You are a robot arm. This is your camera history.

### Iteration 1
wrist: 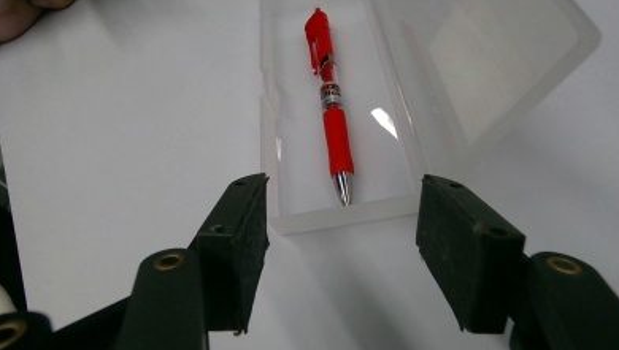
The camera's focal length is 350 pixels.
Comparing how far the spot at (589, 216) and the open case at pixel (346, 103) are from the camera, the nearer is the spot at (589, 216).
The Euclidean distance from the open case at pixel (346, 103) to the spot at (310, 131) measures 2.7cm.
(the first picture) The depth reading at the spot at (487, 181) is 15.5cm.

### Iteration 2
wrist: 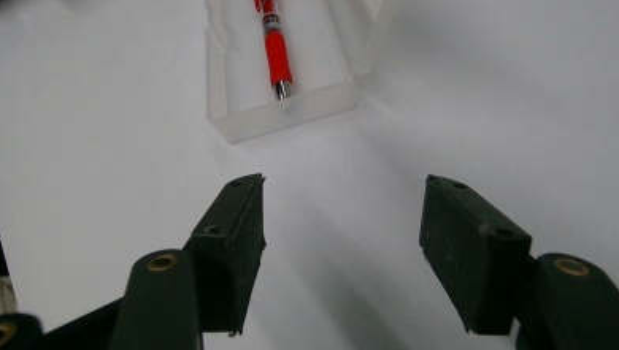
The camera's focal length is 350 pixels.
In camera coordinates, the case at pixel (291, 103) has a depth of 16.1cm.
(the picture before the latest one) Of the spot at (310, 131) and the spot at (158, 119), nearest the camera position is the spot at (310, 131).
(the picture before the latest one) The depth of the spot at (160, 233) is 17.8cm.
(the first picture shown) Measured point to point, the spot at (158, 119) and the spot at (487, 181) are 19.6cm apart.
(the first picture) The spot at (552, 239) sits 13.7cm from the camera.
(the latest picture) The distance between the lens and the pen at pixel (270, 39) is 19.3cm.
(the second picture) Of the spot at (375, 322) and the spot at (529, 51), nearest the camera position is the spot at (375, 322).
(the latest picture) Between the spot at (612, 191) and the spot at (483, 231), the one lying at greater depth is the spot at (612, 191).
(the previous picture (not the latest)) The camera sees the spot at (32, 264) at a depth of 18.6cm.
